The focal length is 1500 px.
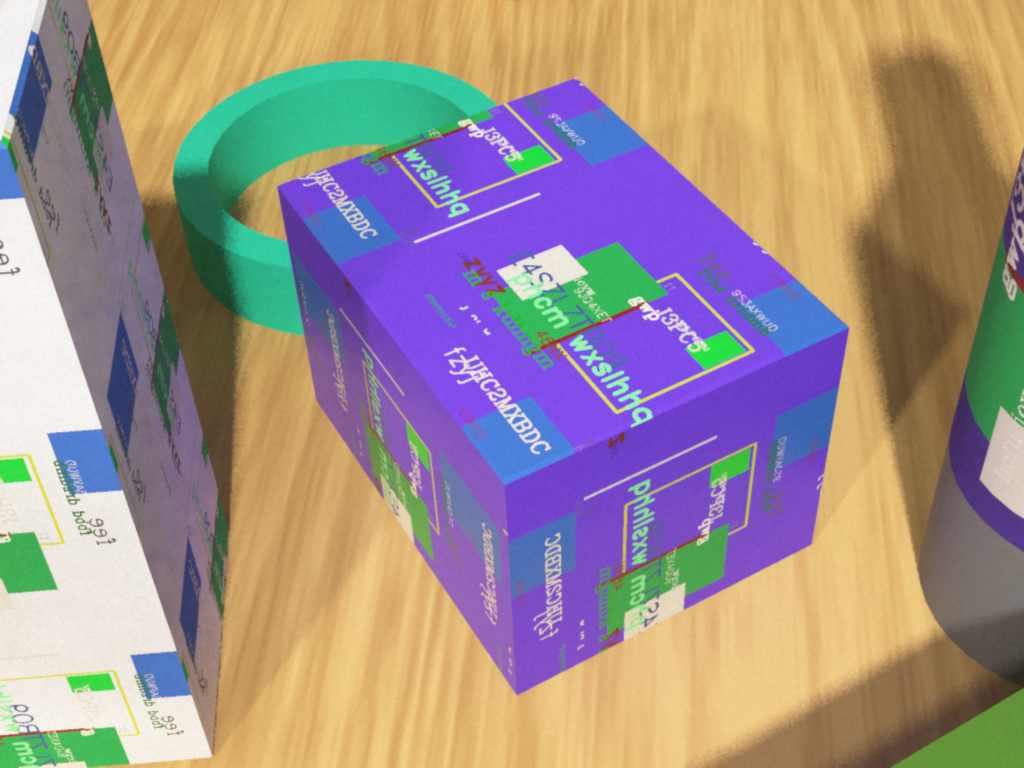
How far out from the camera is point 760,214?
42.9 centimetres

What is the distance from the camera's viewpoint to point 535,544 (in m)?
0.286

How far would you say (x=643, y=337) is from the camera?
0.965ft

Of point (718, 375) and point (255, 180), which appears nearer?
point (718, 375)

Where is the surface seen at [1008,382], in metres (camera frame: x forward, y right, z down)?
(0.274, 0.091, 0.000)

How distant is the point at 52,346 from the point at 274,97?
0.225 meters

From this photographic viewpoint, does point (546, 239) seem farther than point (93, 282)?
Yes

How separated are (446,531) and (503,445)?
1.91 inches

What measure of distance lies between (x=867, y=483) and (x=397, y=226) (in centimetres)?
12.9

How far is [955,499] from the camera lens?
1.007 feet

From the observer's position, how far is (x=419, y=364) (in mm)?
291

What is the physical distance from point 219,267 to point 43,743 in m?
0.142

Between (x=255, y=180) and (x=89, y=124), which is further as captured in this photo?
(x=255, y=180)

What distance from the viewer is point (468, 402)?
283 millimetres

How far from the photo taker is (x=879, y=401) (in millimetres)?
376

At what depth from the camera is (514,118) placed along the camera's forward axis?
0.347m

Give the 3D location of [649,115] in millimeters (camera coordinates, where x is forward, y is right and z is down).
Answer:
(465, 43, -83)
